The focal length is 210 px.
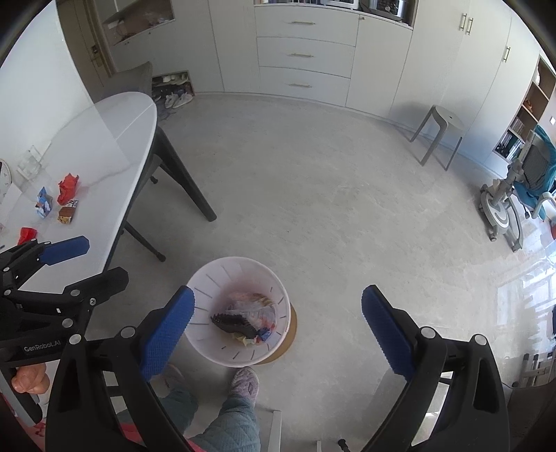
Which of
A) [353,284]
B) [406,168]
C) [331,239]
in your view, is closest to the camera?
[353,284]

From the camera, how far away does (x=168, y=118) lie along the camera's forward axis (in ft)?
5.700

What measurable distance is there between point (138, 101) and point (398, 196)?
1441 millimetres

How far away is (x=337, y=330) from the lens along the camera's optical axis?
877 millimetres

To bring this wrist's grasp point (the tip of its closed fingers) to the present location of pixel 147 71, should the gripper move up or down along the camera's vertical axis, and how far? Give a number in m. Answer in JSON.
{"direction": "up", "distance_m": 0.638}

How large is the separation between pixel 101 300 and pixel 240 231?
1.035 m

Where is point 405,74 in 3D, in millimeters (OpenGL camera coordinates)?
(995, 1198, -1115)

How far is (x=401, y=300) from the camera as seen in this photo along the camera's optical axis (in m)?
0.917

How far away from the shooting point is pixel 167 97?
187.2 cm

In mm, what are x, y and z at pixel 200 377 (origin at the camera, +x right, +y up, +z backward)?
(-359, -689, -779)

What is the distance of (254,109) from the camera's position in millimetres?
1687

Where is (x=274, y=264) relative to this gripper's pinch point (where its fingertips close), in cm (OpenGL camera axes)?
(-1.7, -13.6, -90.6)

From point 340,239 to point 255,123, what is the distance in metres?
1.140

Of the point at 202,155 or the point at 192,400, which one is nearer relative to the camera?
the point at 192,400

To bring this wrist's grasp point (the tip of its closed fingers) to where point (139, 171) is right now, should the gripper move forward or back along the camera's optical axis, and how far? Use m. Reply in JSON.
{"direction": "forward", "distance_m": 0.214}

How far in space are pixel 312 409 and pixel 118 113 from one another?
4.600ft

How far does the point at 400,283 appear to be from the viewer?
3.141 feet

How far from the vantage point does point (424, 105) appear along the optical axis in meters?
1.254

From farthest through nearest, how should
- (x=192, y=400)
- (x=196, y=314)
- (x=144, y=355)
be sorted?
(x=192, y=400) > (x=196, y=314) > (x=144, y=355)

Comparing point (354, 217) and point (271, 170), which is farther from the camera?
point (271, 170)

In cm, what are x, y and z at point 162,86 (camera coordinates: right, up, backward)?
(-138.8, 171.9, -188.1)

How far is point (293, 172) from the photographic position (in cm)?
130.5

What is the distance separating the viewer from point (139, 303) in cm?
93.7

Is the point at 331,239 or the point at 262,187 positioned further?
the point at 262,187

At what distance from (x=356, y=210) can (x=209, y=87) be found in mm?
1910

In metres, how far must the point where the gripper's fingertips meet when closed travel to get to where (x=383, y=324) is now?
0.067

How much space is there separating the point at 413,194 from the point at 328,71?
1174 mm
